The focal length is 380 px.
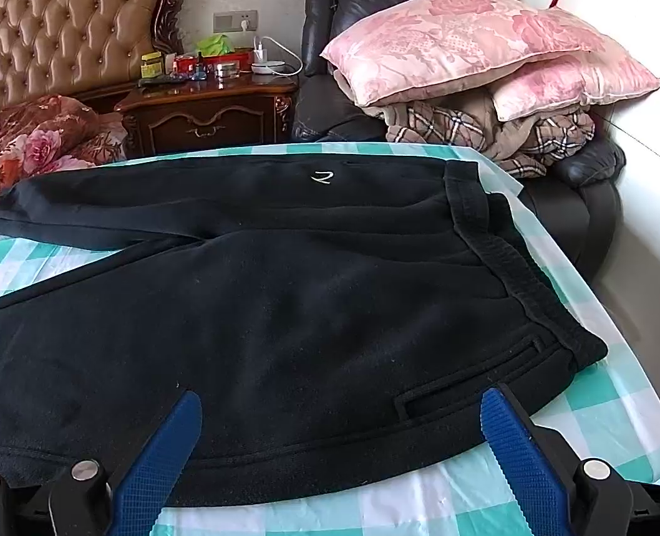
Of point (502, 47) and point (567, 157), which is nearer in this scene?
point (502, 47)

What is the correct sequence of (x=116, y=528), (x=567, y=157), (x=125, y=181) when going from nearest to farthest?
(x=116, y=528) → (x=125, y=181) → (x=567, y=157)

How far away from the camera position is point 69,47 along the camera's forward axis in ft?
3.643

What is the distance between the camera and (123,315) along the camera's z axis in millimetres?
305

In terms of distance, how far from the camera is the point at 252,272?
33.5 centimetres

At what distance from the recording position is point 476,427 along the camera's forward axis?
221mm

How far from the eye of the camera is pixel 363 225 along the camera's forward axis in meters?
0.381

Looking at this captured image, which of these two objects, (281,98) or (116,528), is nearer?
(116,528)

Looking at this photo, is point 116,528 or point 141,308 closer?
point 116,528

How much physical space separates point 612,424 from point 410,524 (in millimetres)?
182

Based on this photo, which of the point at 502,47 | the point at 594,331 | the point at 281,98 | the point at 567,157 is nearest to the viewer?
the point at 594,331

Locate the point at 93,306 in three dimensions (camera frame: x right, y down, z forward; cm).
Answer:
(-22.4, 3.4, 31.4)

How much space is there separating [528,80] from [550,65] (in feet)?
0.257

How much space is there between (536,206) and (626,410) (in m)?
0.696

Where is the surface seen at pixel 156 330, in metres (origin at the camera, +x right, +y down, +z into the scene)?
(-0.144, 0.050, 0.293)

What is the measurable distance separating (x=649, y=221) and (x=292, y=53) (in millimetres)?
1296

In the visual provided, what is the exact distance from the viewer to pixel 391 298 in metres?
0.309

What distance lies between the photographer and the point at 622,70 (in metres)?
0.675

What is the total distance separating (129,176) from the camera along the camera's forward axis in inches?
20.25

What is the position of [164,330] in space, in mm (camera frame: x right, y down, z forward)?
(-136, 49, 293)

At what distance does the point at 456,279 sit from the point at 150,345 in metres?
0.262

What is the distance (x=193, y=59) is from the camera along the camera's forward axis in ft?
3.819

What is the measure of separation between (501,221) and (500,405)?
13.84 inches
